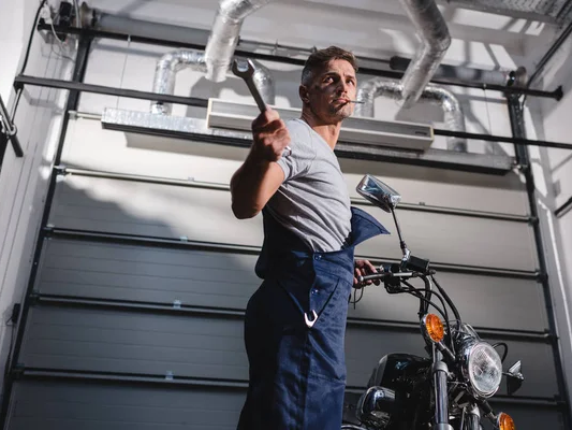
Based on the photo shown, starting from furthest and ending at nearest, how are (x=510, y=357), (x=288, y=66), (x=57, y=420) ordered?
1. (x=288, y=66)
2. (x=510, y=357)
3. (x=57, y=420)

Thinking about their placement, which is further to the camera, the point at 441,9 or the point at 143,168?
the point at 441,9

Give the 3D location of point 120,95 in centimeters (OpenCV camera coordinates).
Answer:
(-132, -96, 415)

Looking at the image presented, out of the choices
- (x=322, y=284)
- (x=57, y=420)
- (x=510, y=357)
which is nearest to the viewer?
(x=322, y=284)

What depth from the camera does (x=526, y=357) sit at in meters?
4.27

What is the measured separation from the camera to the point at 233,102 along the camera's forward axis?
4.22 m

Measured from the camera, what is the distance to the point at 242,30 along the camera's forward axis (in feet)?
16.9

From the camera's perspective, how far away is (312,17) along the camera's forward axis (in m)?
5.36

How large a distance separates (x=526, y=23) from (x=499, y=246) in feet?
8.34

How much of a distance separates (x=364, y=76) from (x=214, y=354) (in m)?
3.06

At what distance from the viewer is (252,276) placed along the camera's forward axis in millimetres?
4201

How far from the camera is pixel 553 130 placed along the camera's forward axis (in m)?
5.05

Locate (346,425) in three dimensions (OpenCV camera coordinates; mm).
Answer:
(256, 892, 2189)

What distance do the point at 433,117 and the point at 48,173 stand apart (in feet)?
11.7

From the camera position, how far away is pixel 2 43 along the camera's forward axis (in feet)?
12.2

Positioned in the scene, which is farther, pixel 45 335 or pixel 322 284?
pixel 45 335

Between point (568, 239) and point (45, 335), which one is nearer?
point (45, 335)

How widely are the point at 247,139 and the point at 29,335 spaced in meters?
2.23

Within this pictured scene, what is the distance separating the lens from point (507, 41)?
18.5ft

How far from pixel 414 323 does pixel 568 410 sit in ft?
4.60

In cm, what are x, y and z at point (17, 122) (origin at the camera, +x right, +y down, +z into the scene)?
(-197, -68, 381)

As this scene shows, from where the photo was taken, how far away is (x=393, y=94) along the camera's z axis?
15.9ft

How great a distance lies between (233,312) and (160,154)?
151 cm
